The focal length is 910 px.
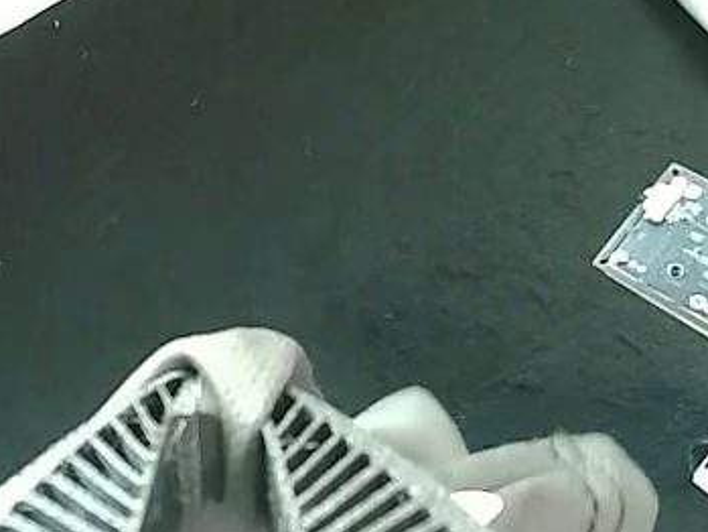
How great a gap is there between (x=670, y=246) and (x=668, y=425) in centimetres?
7.7

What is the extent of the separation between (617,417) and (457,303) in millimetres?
82

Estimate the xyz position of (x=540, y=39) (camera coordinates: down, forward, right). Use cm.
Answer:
(-11.2, 45.7, 9.3)

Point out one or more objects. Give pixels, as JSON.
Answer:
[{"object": "grey shirt", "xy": [534, 504]}]

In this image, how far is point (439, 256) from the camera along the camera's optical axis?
0.416 metres

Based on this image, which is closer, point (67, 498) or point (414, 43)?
point (67, 498)

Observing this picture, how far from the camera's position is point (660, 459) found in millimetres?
351

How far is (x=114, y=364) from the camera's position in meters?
0.434

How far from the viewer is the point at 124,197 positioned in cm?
48.1

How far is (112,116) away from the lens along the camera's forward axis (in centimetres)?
51.1

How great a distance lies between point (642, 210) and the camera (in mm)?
400

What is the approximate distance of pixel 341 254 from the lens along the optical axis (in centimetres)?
43.0

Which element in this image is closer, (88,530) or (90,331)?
(88,530)

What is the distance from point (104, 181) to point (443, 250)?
0.194 m

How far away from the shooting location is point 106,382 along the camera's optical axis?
430 mm

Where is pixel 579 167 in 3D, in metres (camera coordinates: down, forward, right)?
(-0.045, 0.418, 0.102)

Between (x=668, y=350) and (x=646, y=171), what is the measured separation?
0.084m
